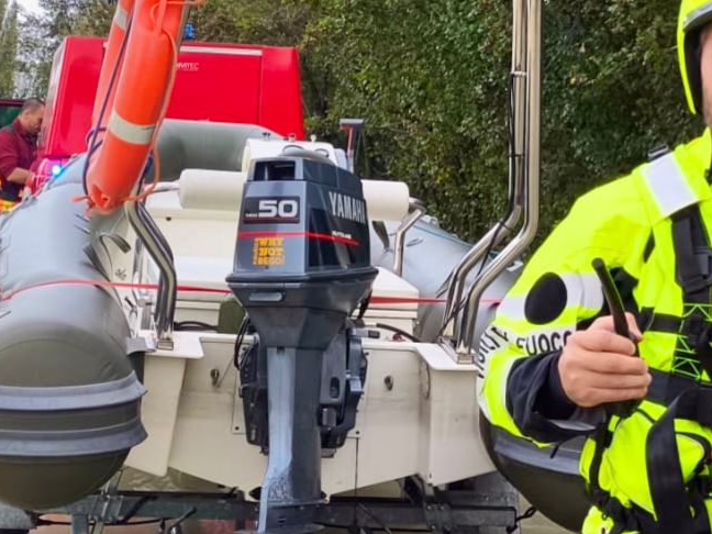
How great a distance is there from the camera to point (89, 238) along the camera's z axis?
15.5ft

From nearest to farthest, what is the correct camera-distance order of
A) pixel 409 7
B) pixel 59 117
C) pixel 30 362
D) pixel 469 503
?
pixel 30 362 → pixel 469 503 → pixel 59 117 → pixel 409 7

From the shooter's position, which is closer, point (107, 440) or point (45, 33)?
point (107, 440)

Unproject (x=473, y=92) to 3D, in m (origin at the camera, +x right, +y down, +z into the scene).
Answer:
(0.95, -1.43, 12.53)

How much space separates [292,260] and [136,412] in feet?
1.87

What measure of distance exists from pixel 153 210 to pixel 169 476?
42.3 inches

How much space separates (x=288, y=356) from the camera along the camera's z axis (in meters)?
3.96

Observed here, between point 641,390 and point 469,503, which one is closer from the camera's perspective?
point 641,390

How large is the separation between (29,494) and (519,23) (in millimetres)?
1897

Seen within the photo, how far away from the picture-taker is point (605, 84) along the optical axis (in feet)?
34.1

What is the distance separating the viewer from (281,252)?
12.6 feet

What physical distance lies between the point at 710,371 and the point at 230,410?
2.45 meters

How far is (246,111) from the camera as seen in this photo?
8.97 metres

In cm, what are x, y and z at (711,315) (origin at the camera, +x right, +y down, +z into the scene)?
(47, 6, 210)

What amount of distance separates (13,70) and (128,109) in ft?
166

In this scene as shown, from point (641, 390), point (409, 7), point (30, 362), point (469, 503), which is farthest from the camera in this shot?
point (409, 7)

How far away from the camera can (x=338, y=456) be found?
4425mm

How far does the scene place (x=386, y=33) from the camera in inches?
556

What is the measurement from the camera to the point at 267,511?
13.3ft

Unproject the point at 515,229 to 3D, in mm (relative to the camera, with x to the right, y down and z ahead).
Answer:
(457, -112, 4458)

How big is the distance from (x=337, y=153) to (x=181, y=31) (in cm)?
68

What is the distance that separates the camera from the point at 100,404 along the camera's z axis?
380 centimetres
